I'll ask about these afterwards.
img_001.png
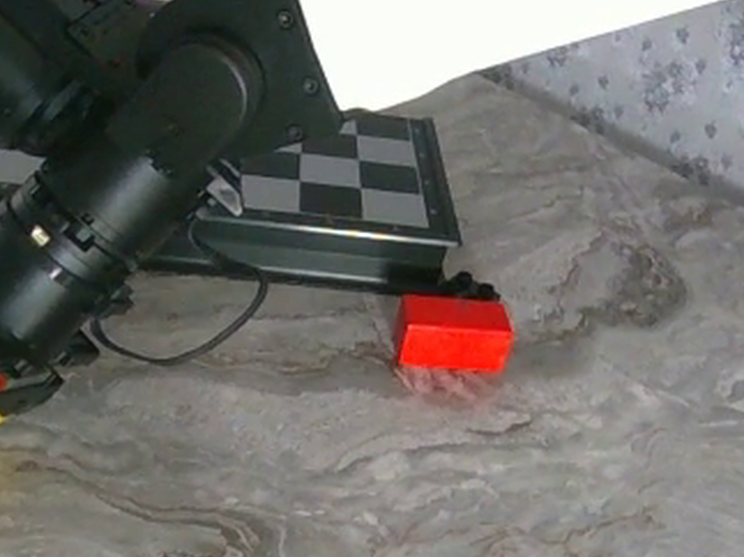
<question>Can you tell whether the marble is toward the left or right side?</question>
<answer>right</answer>
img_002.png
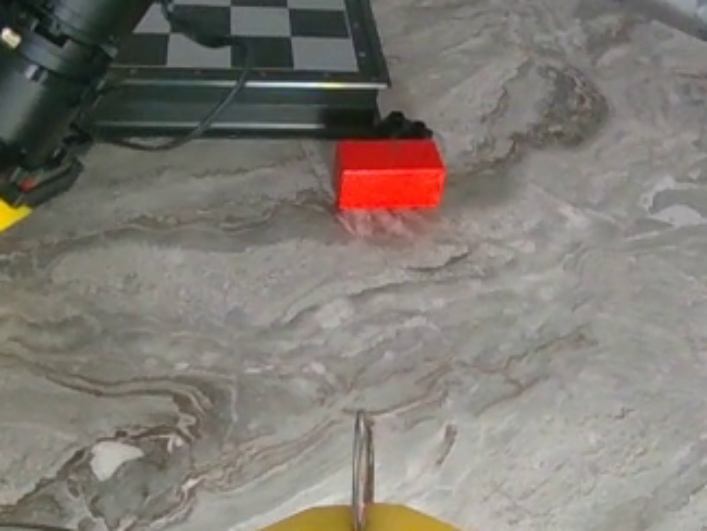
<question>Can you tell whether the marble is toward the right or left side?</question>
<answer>right</answer>
